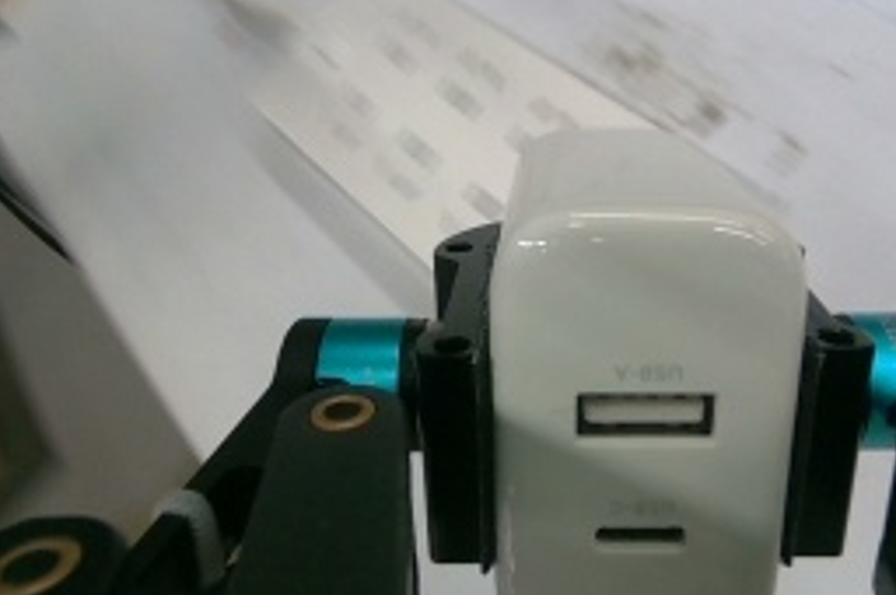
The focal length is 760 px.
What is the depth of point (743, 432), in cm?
7.7
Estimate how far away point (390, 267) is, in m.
0.316
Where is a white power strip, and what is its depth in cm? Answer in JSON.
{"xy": [411, 96], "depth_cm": 30.3}
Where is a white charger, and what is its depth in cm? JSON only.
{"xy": [649, 278], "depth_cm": 7.3}
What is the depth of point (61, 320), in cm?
139.6
